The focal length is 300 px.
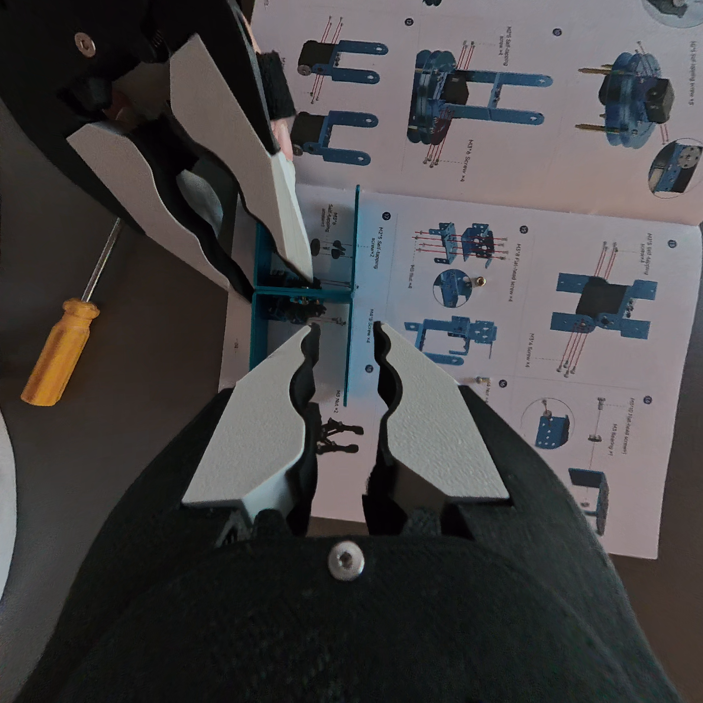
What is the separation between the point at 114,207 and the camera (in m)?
0.14

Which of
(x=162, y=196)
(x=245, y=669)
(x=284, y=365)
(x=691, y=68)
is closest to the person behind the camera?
(x=245, y=669)

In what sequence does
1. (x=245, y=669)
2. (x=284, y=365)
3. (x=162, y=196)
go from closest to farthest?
(x=245, y=669) < (x=284, y=365) < (x=162, y=196)

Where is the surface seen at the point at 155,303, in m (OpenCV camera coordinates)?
(-0.127, -0.031, 0.193)

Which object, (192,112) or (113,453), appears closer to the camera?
(192,112)

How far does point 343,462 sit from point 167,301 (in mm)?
154

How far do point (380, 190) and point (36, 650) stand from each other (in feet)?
1.24

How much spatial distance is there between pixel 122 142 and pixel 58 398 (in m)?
0.16

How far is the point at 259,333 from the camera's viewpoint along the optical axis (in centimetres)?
17.9

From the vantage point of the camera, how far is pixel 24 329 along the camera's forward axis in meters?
0.19

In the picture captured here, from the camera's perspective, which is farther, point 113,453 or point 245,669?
point 113,453

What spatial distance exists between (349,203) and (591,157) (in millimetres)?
143

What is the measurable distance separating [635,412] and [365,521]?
0.18 metres

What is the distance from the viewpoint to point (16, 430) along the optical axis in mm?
195

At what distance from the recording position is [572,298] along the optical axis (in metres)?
0.19

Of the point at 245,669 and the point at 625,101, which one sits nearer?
the point at 245,669

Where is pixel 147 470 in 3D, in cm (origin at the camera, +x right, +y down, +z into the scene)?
(-4.7, 2.8, 6.9)

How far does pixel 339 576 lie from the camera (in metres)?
0.05

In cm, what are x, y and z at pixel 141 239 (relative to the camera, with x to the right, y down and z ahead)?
(-13.6, -7.2, 19.3)

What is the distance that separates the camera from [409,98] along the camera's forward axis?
0.586 feet

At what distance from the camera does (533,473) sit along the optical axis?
68mm

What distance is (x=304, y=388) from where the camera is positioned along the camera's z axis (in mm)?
103

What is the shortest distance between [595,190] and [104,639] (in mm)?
266
